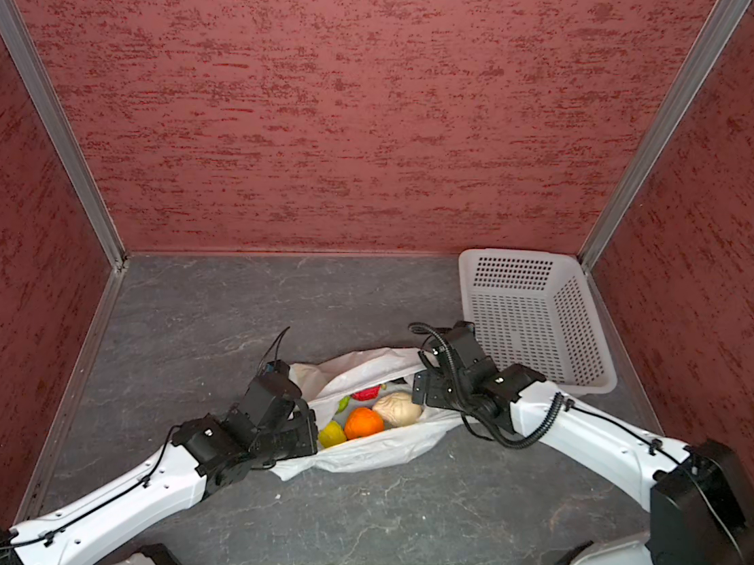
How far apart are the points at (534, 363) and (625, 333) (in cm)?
27.6
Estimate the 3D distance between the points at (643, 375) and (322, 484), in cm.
74.2
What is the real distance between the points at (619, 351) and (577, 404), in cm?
68.3
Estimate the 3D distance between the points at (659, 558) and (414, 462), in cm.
44.2
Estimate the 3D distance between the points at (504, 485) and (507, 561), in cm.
12.4
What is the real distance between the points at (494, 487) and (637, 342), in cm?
51.1
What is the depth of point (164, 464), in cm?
53.2
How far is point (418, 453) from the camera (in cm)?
87.7
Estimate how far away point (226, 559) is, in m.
0.80
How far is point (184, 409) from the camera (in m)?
0.97
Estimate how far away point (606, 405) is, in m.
0.98
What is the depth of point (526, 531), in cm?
83.3
